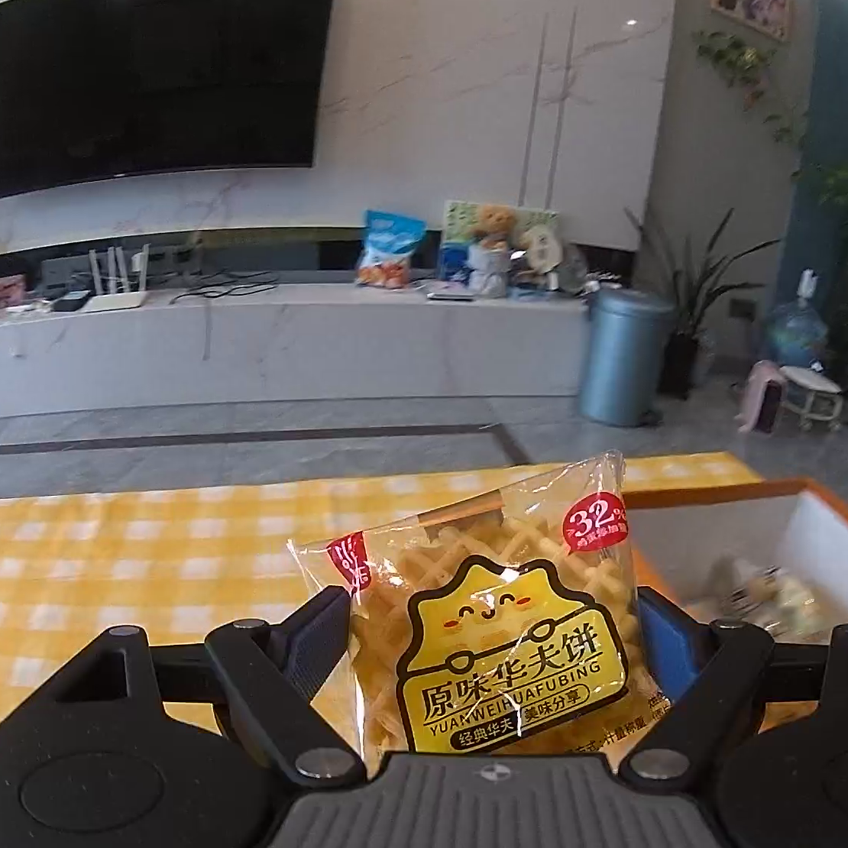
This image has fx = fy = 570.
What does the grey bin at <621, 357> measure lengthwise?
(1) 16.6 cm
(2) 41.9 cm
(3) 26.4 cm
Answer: 2
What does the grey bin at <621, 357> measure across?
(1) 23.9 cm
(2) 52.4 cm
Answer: 1
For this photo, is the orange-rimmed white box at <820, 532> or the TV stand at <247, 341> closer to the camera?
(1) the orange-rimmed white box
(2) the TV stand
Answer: 1
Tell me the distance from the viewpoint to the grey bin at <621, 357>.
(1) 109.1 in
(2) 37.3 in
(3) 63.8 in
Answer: 3
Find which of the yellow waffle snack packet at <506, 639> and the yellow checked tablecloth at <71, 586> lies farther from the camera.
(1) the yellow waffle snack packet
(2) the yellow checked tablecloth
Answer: 2
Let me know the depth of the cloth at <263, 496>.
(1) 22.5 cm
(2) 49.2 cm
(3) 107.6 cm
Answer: 2
